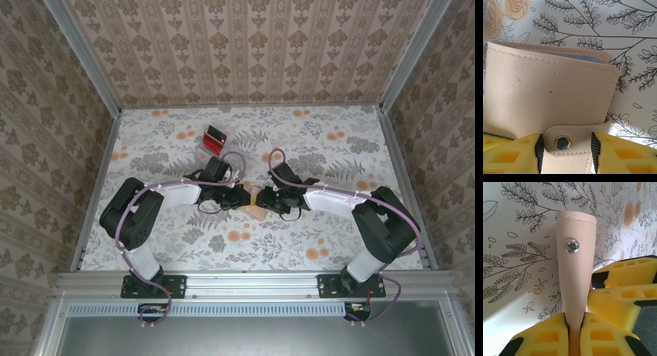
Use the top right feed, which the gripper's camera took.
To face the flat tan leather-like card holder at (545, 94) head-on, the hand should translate 13 mm to the left and 29 mm up.
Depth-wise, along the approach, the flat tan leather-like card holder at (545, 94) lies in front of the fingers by 5 mm.
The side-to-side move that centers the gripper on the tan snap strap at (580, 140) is 8 mm to the right.
